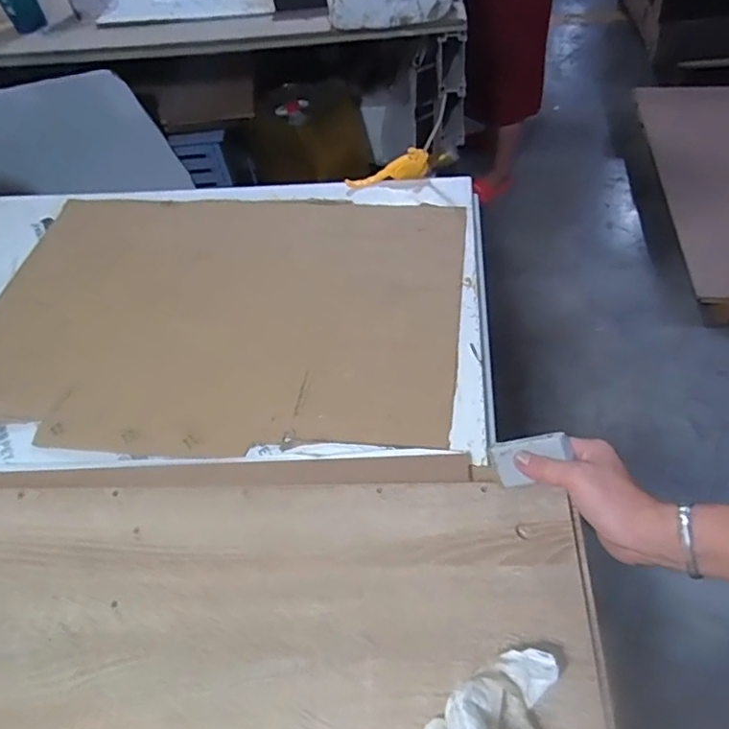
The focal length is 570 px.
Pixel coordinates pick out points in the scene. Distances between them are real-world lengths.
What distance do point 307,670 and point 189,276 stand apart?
572 mm

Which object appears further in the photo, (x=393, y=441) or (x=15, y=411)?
(x=15, y=411)

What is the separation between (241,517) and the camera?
53.5 cm

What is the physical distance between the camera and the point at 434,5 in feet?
3.756

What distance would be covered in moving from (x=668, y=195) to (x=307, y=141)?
55.59 inches

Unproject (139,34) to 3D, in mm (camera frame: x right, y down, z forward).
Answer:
(-523, -774, 1348)

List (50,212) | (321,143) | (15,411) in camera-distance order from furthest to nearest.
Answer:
(321,143) > (50,212) > (15,411)

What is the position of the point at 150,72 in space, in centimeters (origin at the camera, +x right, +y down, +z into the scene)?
(-60.7, -83.4, 164.2)

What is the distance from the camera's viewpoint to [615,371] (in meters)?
1.652

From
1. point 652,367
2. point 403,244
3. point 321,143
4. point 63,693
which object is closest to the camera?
point 63,693

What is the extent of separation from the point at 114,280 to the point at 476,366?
53.6 centimetres

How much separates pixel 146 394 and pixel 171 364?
0.181 feet

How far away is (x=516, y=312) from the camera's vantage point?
5.907ft

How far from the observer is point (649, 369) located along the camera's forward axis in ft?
5.335

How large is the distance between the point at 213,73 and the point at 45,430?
1320mm

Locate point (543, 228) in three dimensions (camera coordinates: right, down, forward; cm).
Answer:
(65.9, -49.9, 204.1)

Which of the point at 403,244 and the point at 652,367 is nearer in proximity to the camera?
the point at 403,244

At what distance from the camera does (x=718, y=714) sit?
44.0 centimetres

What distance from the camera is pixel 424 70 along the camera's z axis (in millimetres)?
1413

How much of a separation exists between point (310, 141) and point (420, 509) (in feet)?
5.046

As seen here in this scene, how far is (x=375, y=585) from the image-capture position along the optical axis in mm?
482

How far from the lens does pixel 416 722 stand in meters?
0.421

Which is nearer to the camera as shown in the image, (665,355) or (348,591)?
(348,591)
